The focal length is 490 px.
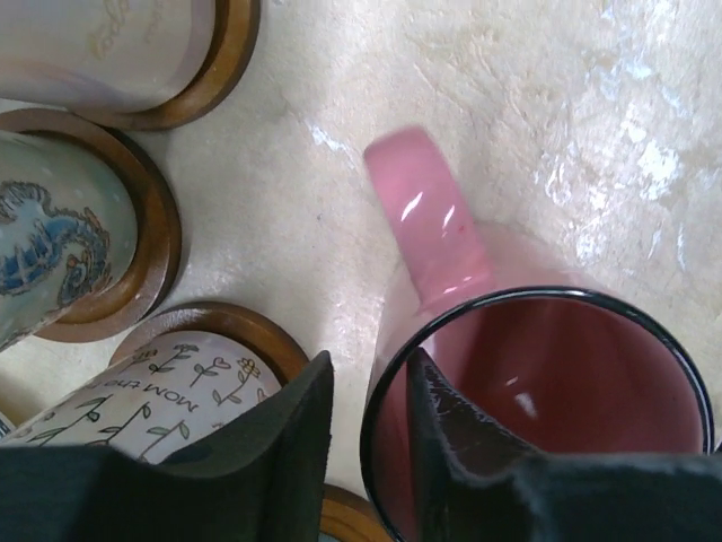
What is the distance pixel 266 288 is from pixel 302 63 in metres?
0.10

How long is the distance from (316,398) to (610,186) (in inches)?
6.72

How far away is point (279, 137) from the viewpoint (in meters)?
0.22

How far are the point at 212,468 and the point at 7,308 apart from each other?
0.13 metres

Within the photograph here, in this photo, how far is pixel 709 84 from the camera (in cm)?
19.4

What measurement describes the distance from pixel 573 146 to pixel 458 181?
0.172 ft

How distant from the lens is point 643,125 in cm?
20.1

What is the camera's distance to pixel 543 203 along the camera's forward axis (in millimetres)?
214

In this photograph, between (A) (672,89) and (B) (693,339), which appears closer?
(A) (672,89)

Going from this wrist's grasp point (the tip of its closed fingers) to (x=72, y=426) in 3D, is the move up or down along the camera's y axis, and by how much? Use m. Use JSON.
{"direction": "down", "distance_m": 0.020}

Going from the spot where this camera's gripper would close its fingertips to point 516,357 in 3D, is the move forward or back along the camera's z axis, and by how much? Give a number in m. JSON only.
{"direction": "forward", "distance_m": 0.057}

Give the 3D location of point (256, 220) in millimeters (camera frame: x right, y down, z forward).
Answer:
(-48, -23, 232)

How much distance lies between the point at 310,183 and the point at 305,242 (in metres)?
0.03

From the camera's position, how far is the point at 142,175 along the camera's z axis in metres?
0.22

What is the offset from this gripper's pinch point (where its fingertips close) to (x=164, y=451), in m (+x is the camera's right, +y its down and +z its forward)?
(-0.064, 0.029, 0.004)

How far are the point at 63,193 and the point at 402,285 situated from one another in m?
0.14

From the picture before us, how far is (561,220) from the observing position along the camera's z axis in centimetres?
21.4

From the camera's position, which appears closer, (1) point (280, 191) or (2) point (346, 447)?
(1) point (280, 191)

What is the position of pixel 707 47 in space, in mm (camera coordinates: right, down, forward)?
(145, -93, 191)

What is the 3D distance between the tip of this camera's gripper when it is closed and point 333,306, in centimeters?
9.2

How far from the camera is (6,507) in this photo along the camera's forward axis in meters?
0.03

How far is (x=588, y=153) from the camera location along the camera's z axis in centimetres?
20.6

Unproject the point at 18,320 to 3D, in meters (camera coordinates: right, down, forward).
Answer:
(-0.109, 0.016, 0.163)

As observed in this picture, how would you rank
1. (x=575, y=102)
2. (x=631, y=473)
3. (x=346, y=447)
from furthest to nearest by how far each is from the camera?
1. (x=346, y=447)
2. (x=575, y=102)
3. (x=631, y=473)

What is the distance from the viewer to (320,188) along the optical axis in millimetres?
225

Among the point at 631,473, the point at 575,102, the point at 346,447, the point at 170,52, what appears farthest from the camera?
the point at 346,447
